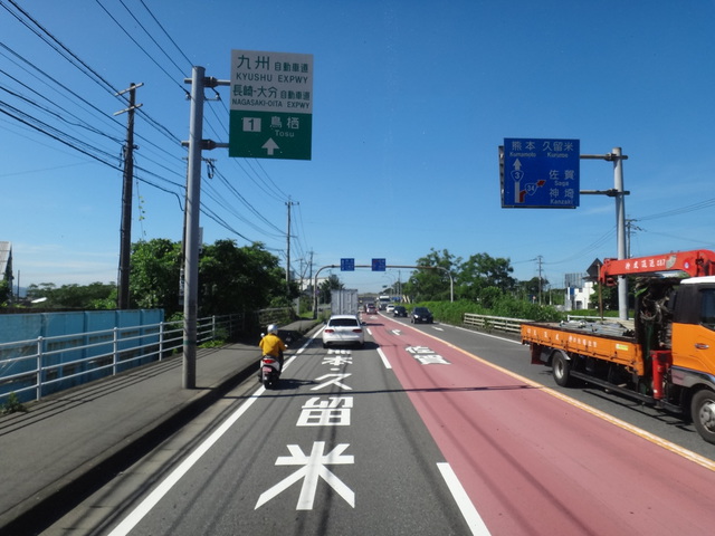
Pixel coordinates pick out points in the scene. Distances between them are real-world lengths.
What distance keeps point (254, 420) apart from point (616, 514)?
5.33 metres

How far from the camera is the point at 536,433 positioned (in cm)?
693

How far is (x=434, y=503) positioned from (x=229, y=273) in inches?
737

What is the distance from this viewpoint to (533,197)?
16406mm

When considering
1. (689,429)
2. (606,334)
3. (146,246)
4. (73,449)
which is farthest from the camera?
(146,246)

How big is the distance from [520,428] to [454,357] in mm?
9456

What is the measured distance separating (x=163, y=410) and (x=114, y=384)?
2.92m

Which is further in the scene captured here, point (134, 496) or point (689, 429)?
point (689, 429)

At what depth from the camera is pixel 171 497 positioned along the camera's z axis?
4781 millimetres

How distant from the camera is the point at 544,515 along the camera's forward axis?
169 inches

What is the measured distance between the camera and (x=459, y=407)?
8.75 meters

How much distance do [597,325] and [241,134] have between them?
835 cm

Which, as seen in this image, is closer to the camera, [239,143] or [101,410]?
[101,410]

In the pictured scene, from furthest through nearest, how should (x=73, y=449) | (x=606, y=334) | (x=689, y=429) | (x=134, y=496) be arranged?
(x=606, y=334) → (x=689, y=429) → (x=73, y=449) → (x=134, y=496)

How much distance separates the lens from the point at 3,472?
4.97 m

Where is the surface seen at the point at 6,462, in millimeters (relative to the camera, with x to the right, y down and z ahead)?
(-3643, 2022, 5262)

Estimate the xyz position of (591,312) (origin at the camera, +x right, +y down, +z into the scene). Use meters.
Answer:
(21.98, 4.14, 47.66)

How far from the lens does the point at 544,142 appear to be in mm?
16516

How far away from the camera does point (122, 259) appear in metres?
17.9

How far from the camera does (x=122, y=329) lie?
1157 cm

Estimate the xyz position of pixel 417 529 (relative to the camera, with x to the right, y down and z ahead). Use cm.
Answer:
(48, 209, 404)

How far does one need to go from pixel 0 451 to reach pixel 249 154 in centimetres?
674

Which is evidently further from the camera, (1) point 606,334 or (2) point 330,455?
(1) point 606,334
